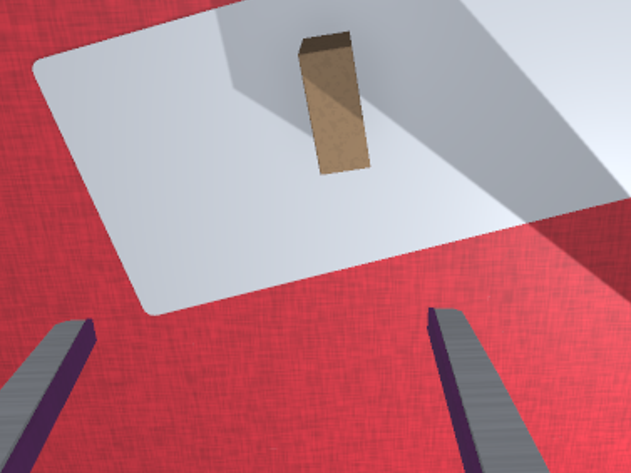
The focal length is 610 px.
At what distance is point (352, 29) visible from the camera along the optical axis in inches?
17.39

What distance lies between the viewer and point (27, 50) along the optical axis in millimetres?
460

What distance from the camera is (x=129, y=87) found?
46.8 cm

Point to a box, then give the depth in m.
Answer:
[333, 102], 0.397 m

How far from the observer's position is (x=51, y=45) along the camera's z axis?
0.457 m

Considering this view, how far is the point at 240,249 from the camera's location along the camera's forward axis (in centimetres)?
53.1

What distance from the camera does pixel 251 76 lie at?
46.1 centimetres

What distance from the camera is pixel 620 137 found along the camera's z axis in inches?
18.65

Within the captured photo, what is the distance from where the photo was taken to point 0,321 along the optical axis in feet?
1.880
